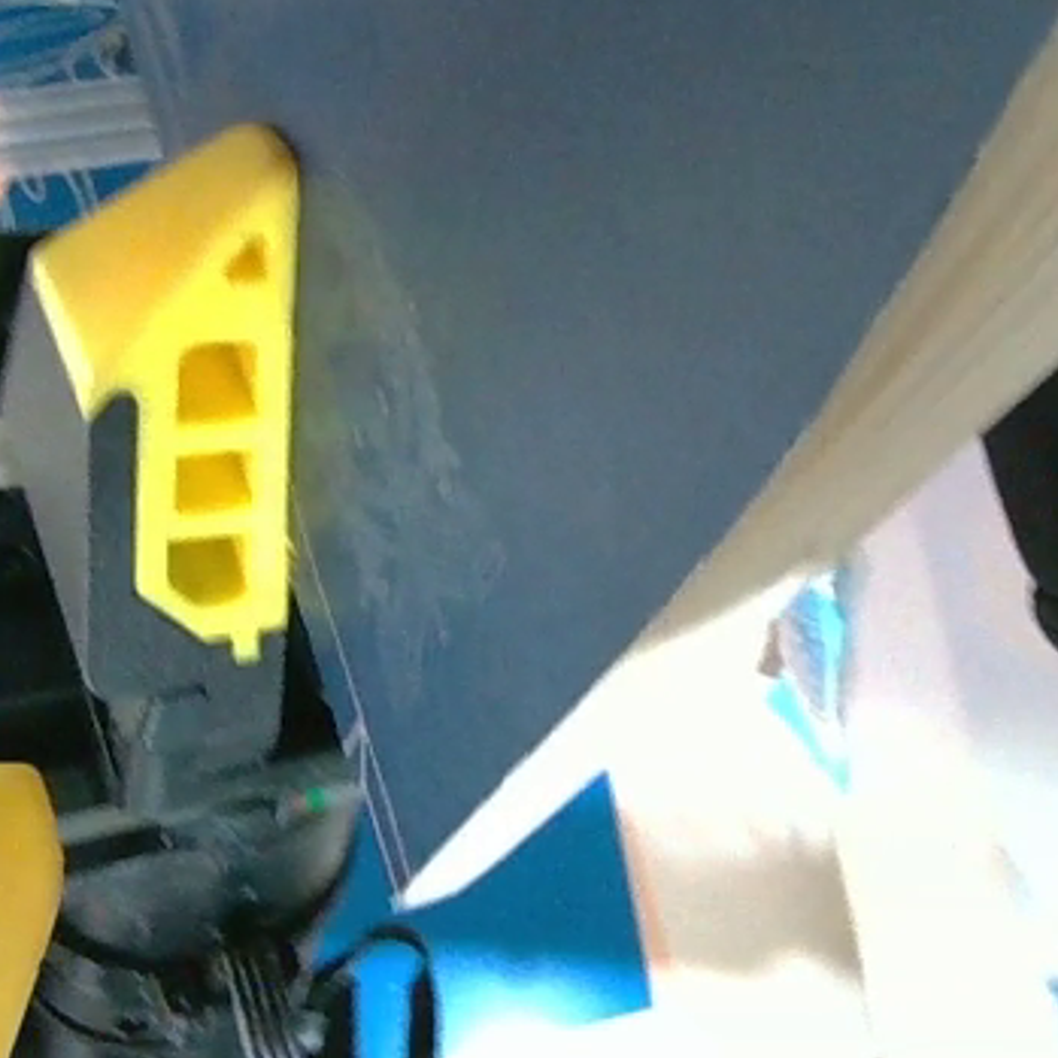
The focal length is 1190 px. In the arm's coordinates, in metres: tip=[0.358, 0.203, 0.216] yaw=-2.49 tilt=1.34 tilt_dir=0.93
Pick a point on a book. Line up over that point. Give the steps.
Book: pixel (616, 128)
Where the gripper would land: right of the picture
Error right in the picture: about -0.028 m
Error up in the picture: about 0.045 m
Picture right, in the arm's axes = (cos(yaw), sin(yaw)) = (cos(-2.49), sin(-2.49)) = (-0.795, -0.606)
Picture up, in the arm's axes = (-sin(yaw), cos(yaw)) = (0.606, -0.795)
Move = error right * picture right + error up * picture up = -0.028 * (-0.795, -0.606) + 0.045 * (0.606, -0.795) = (0.050, -0.019) m
New position = tip + move = (0.358, 0.203) + (0.050, -0.019) = (0.408, 0.184) m
Length of the move = sqrt(0.050^2 + (-0.019)^2) = 0.053 m
Lined up to begin with (within 0.02 m)? 0.053 >= 0.02, so no
